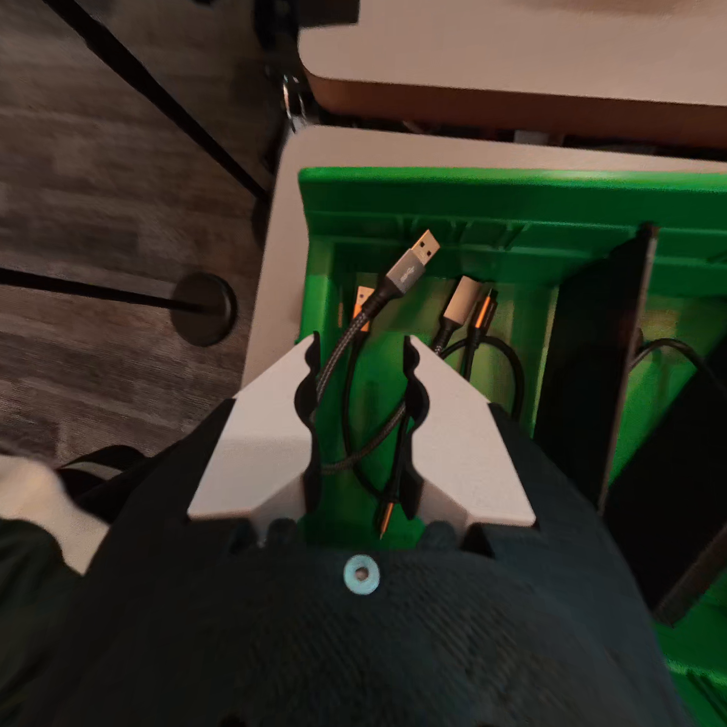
Q1. quick check: pixel column 37, row 359 or pixel column 269, row 509 closer to cam?
A1. pixel column 269, row 509

Q2. How far back from the lens is pixel column 266, row 116? (in cm)
A2. 96.1 cm

Q3. What's the camera depth reading for pixel column 265, row 596? (in cm)
A3. 4.7 cm

Q4. Which lies at the greater depth: pixel column 679, row 580 or pixel column 559, row 102?
A4. pixel column 559, row 102

Q5. Compute the depth of pixel column 151, row 50 in camera coordinates. (in cm)
A5. 102.3 cm

Q6. Next, the distance between pixel column 151, row 50 and pixel column 265, row 596. (in cm)
A6. 161.7 cm

Q7. Can you measure pixel column 266, row 116 to pixel column 269, row 509? (in cm)
A7. 124.2 cm

Q8. Measure how far pixel column 559, row 102 and pixel column 679, row 580 are from each other. (in cm)
A8. 26.8 cm

